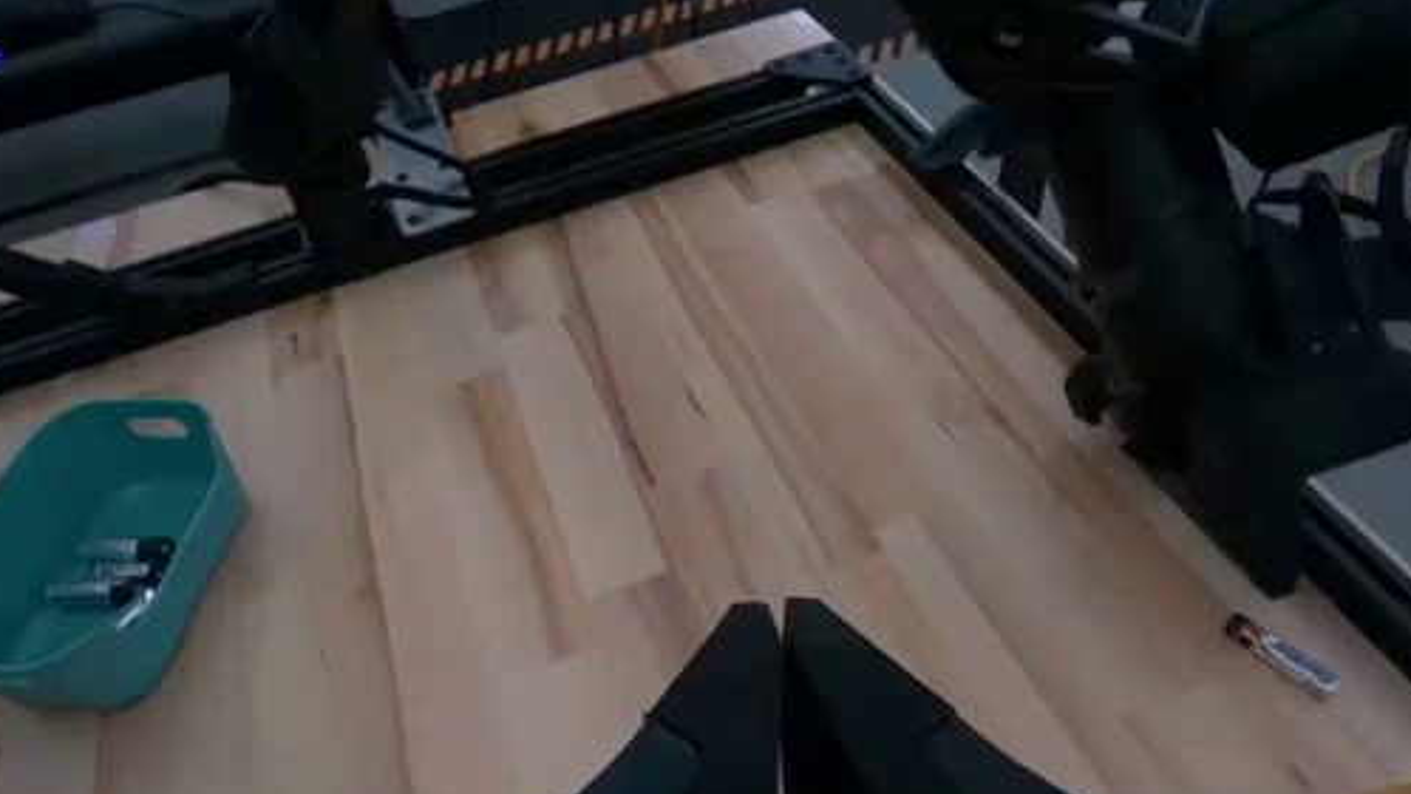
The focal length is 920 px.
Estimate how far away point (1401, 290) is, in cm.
32.3
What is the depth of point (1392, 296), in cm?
32.4
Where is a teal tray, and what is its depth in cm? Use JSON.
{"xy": [123, 474], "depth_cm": 50.2}
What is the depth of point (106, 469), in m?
0.495
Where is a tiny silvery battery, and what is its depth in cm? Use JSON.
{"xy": [1273, 650], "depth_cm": 36.9}
